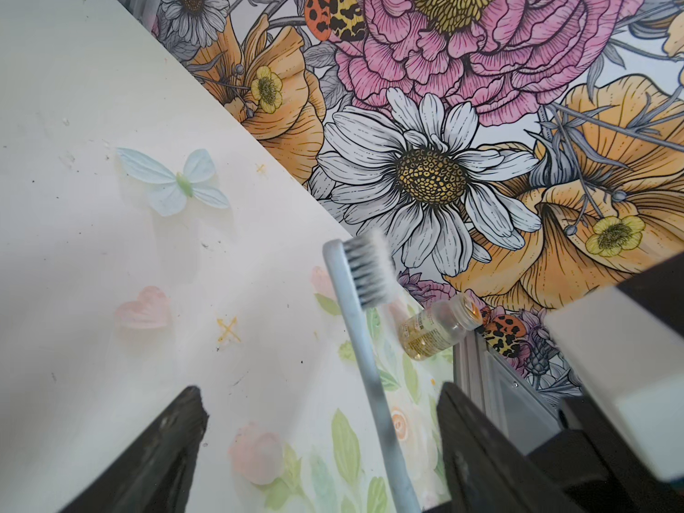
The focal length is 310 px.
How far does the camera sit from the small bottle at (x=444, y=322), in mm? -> It's roughly 372 millimeters from the lens.
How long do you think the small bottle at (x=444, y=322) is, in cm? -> It measures roughly 10.6 centimeters.
